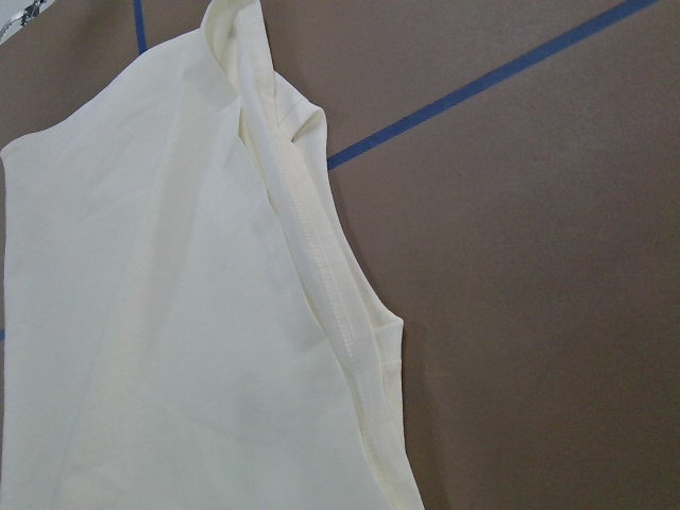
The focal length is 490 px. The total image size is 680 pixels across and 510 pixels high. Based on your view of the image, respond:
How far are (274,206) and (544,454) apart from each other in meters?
0.221

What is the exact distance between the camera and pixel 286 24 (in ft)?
1.341

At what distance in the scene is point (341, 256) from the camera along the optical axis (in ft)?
1.014

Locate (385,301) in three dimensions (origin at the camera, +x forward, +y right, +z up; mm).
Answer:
(295, 26, -29)

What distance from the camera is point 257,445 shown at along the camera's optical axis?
0.969 ft

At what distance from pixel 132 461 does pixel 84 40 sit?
1.482 ft

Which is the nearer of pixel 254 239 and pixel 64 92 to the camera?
pixel 254 239

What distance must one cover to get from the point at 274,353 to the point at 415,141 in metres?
0.164

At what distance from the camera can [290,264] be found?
1.060 feet

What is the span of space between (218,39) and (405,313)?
31.1cm

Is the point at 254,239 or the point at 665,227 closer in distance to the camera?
the point at 665,227

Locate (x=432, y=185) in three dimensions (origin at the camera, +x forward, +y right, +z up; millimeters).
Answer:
(305, 57, 42)

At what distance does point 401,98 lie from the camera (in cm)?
33.6

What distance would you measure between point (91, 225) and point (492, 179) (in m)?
0.343

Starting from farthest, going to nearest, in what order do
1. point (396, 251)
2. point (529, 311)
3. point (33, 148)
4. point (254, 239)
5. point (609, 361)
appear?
point (33, 148) → point (254, 239) → point (396, 251) → point (529, 311) → point (609, 361)

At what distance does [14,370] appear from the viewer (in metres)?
0.420

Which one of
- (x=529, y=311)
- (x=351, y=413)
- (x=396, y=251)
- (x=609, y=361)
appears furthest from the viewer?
(x=396, y=251)

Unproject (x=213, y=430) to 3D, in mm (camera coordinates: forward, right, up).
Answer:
(311, -81, -112)

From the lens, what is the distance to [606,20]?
0.290m

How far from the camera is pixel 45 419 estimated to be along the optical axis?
1.265 feet

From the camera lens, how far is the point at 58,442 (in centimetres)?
37.1

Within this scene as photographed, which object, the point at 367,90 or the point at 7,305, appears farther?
the point at 7,305

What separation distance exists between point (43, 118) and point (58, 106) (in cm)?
2.4
